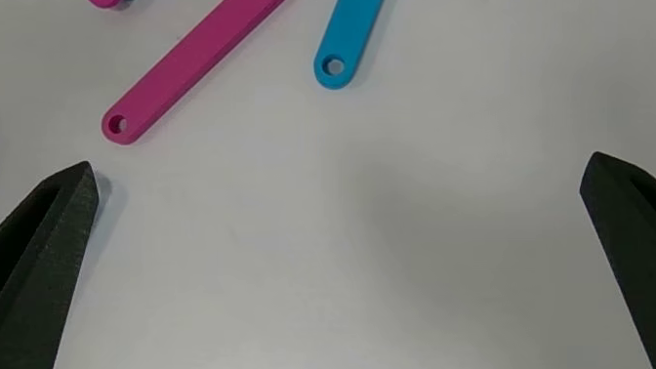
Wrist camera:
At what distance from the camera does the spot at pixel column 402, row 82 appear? About 28.0 cm.
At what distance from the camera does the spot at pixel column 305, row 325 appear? About 26.6 cm.
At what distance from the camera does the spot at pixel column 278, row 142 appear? About 28.4 cm.
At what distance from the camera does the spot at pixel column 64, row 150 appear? About 30.0 cm.
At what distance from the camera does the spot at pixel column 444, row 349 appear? About 25.5 cm.
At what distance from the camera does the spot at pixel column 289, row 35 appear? About 29.3 cm.
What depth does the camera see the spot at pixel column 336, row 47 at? About 27.9 cm.
